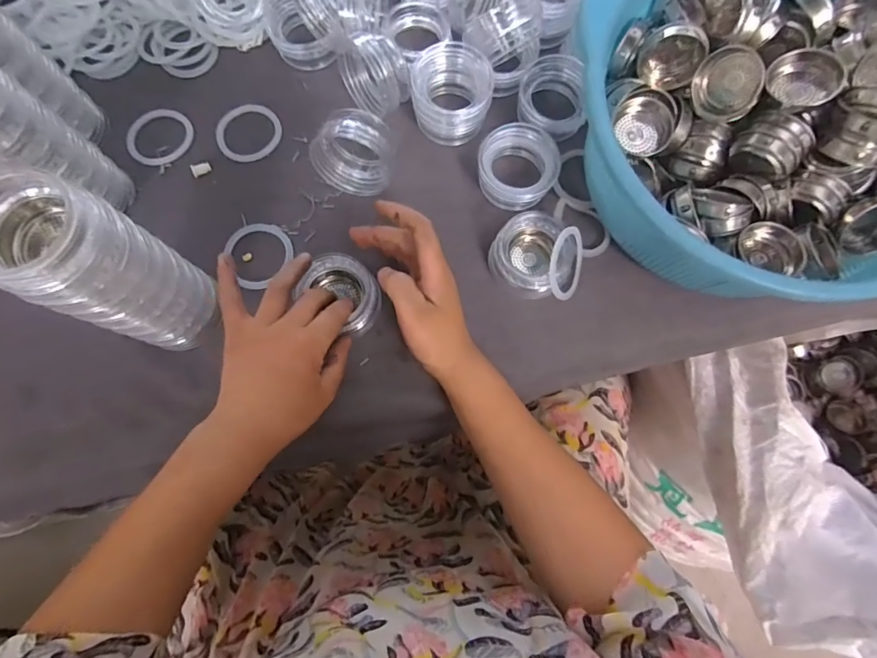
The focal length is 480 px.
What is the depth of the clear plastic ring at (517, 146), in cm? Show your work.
Edges: (519, 122), (519, 211)
Actual span ≈ 7.7 cm
Apparent span = 211 - 122 = 89 px
Distance from the camera = focal length · actual span / apparent span = 480 · 7.7 / 89 = 41.5 cm
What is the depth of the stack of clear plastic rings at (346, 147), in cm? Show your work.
Edges: (351, 108), (351, 195)
Actual span ≈ 7.3 cm
Apparent span = 195 - 108 = 87 px
Distance from the camera = focal length · actual span / apparent span = 480 · 7.3 / 87 = 40.3 cm
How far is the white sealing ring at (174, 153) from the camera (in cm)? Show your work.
Edges: (125, 138), (194, 138)
Actual span ≈ 6.3 cm
Apparent span = 194 - 125 = 69 px
Distance from the camera = focal length · actual span / apparent span = 480 · 6.3 / 69 = 43.8 cm
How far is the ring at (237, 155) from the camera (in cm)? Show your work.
Edges: (215, 133), (282, 133)
Actual span ≈ 6.2 cm
Apparent span = 282 - 215 = 67 px
Distance from the camera = focal length · actual span / apparent span = 480 · 6.2 / 67 = 44.4 cm
